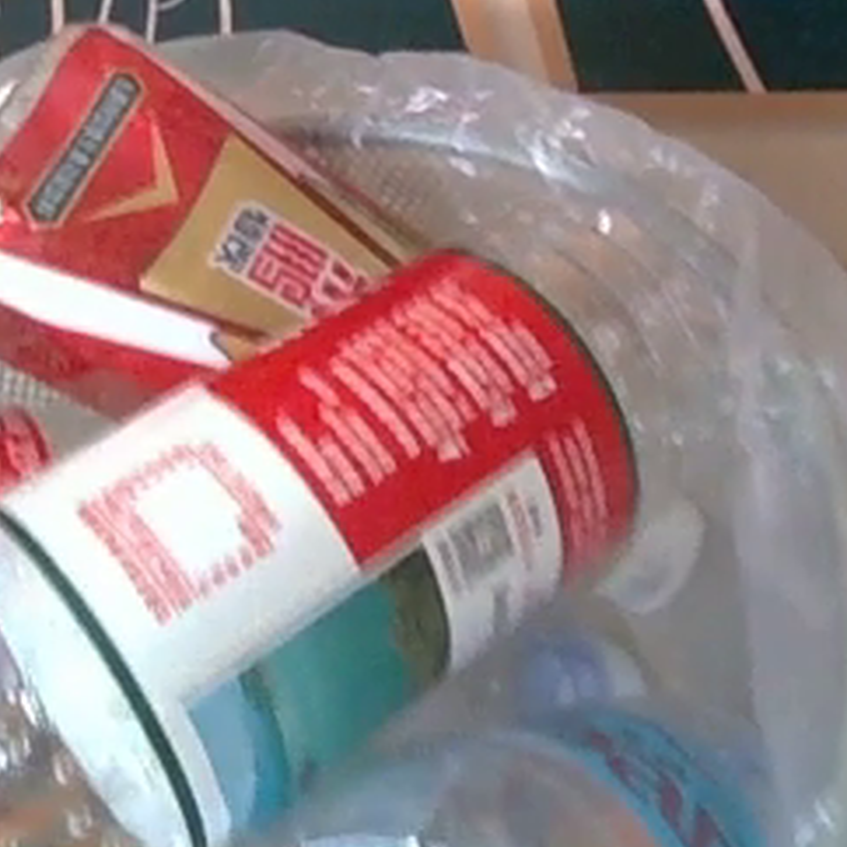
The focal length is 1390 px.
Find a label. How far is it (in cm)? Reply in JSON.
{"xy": [138, 239], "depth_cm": 26.7}
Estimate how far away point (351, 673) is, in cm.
19.9
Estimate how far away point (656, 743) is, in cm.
22.9
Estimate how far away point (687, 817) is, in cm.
21.2
